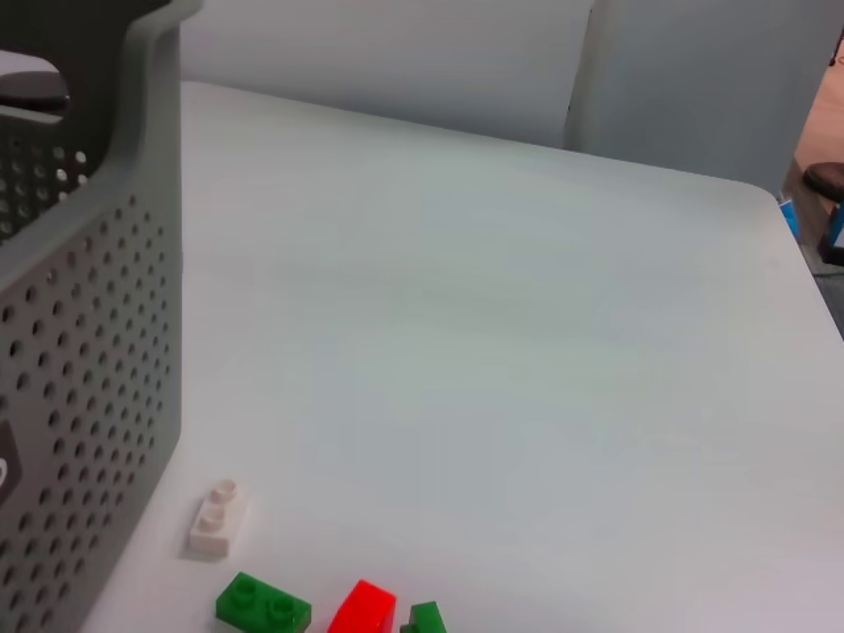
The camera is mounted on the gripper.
<question>Starting above the red block at <367, 609>, does the gripper need to move left in the image to reach the white block at <215, 528>?</question>
<answer>yes</answer>
<question>Suppose the red block at <367, 609> leans over sideways onto the white block at <215, 528>. Which side of the red block at <367, 609> should be propped, left or right, camera's view?</question>
<answer>left</answer>
